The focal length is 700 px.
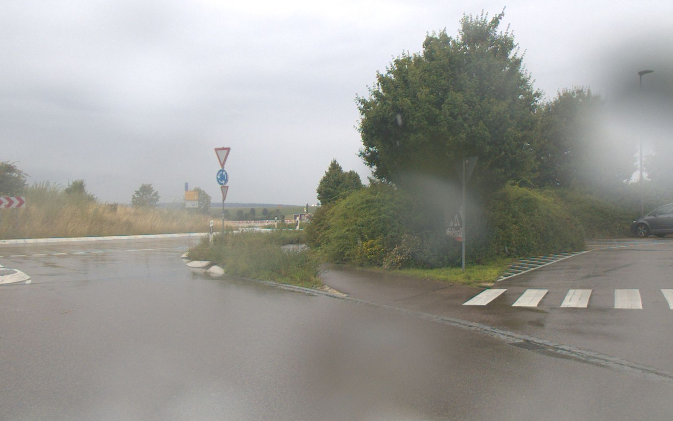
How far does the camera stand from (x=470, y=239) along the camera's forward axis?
18.7 metres

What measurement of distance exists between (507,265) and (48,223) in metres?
26.5

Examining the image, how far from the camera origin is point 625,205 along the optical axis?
1303 inches

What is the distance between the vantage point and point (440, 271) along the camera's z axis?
17185mm

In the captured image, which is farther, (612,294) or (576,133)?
(576,133)

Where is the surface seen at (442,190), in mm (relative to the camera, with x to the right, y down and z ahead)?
(2802, -512, 18399)

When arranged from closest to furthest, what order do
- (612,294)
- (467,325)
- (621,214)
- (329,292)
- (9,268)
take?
(467,325), (612,294), (329,292), (9,268), (621,214)

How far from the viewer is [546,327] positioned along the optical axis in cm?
942

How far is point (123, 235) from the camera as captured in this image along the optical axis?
37.7m

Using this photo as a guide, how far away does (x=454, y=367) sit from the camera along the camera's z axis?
6.98 meters

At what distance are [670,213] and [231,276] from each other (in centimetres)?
2255

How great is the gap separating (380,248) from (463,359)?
13368mm

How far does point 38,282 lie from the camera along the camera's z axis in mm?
17611

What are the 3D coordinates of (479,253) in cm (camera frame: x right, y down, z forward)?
(387, 110, 1890)

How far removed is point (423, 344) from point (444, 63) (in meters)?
11.0

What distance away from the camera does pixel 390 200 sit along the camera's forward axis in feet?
74.8

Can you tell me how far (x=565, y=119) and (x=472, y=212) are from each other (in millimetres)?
17958

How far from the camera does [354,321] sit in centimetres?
1035

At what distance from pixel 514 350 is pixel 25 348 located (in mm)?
5850

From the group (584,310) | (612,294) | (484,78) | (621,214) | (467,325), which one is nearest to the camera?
(467,325)

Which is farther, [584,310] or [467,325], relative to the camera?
[584,310]

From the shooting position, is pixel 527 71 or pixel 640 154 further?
pixel 640 154

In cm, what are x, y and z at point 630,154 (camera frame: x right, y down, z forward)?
(1537, -278, 3650)
